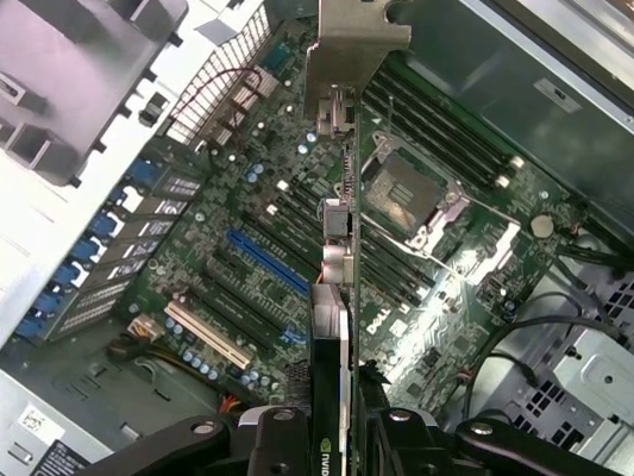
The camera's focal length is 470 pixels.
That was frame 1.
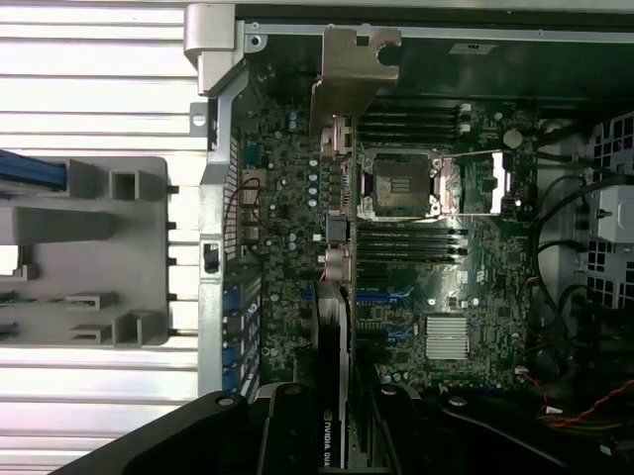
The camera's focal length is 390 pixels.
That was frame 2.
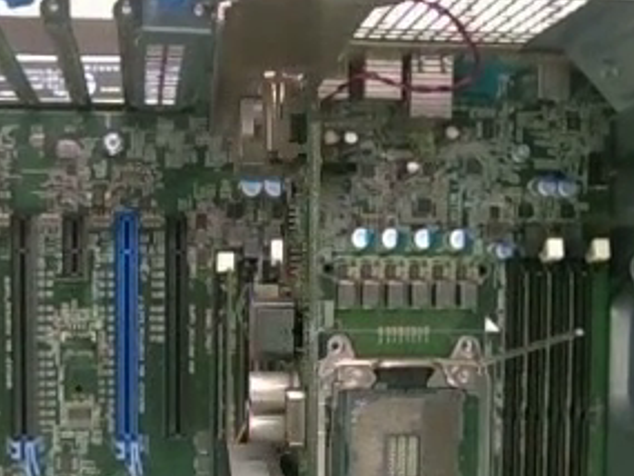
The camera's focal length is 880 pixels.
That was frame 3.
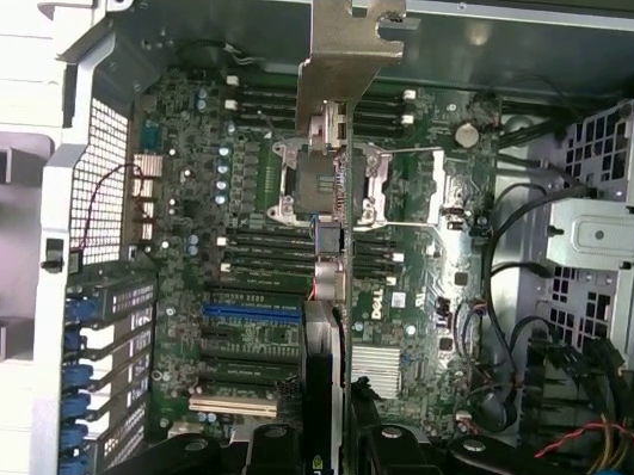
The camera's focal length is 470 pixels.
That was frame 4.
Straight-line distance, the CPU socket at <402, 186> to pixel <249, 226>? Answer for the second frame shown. Straight line: 16.2 cm.
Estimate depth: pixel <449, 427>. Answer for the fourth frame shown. Roughly 41.2 cm from the viewpoint.
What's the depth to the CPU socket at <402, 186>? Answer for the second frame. 40.3 cm or so.
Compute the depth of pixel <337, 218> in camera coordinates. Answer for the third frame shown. It's about 36.9 cm away.
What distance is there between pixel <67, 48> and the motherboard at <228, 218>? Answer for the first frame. About 21.5 cm.
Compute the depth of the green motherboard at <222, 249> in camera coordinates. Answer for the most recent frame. Estimated at 40.2 cm.
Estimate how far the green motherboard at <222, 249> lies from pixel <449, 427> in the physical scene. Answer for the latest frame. It's about 25.3 cm.
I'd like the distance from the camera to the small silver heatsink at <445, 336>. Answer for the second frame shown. Somewhere near 40.7 cm.
